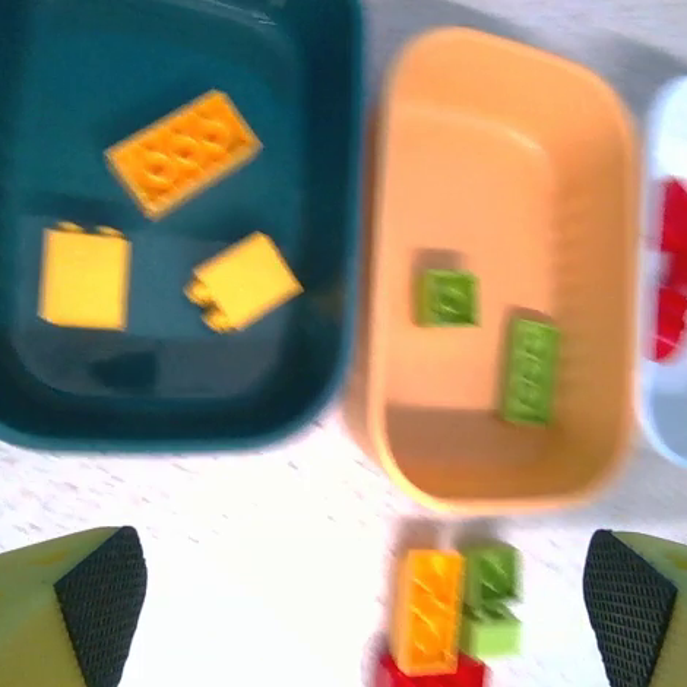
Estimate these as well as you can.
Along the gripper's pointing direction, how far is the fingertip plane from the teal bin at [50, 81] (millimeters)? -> 229 mm
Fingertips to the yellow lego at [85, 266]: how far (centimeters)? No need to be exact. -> 20 cm
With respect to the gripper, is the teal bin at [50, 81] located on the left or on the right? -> left
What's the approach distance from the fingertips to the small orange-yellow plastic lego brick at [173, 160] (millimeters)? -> 212 mm
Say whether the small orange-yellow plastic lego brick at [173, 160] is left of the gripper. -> yes
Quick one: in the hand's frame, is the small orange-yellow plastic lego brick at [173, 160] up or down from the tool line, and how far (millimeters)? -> 31 mm up
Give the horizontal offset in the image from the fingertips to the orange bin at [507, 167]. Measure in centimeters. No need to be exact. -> 9 cm right
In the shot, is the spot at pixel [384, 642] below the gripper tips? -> yes
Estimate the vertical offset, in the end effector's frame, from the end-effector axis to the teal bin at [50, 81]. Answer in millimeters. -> 65 mm up
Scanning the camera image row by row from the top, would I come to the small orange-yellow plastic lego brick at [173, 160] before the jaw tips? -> yes
